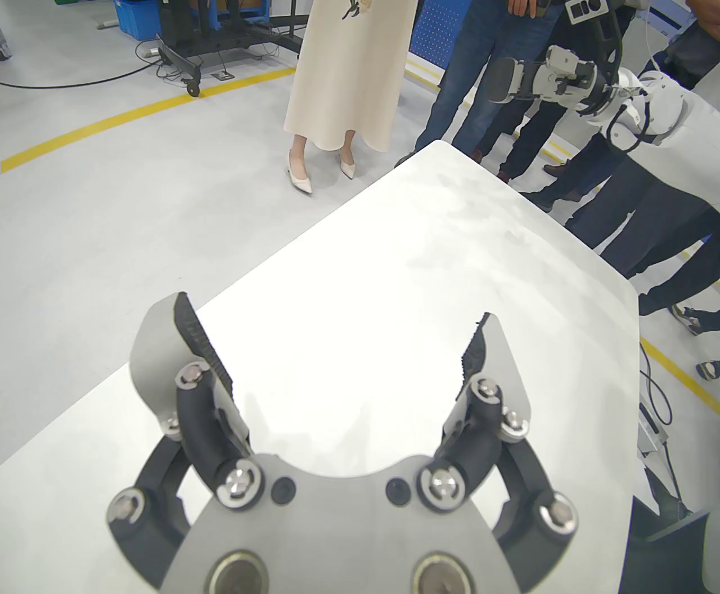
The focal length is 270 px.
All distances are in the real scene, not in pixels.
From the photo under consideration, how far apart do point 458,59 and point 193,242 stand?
142.9 centimetres

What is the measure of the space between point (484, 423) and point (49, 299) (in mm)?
1254

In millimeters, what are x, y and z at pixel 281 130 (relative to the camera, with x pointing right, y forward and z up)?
(-378, 1585, 1025)

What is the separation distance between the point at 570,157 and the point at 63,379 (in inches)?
148.27

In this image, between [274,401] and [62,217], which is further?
[62,217]

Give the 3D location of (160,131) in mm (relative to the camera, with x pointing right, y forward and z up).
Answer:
(-964, 1341, 886)

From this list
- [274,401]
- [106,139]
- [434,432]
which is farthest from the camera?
[106,139]

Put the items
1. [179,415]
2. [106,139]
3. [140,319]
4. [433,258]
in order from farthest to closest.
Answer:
[106,139] → [140,319] → [433,258] → [179,415]

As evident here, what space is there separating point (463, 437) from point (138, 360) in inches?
3.78

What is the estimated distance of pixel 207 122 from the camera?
57.71 inches

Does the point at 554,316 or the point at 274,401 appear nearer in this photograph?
the point at 274,401

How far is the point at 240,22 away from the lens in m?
1.784

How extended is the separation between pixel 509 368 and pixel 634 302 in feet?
2.446

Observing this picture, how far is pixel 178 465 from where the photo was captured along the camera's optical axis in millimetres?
78

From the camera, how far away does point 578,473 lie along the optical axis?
0.321 metres

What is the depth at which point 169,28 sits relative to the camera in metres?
1.441

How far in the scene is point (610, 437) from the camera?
1.189ft

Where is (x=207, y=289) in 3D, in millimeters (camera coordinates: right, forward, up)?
(-497, 971, 44)

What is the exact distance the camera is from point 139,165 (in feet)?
3.918

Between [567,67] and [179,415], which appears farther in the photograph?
[567,67]

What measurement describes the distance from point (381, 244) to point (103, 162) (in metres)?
1.474

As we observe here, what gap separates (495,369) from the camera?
0.296 feet

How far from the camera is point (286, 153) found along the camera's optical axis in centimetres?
148.9
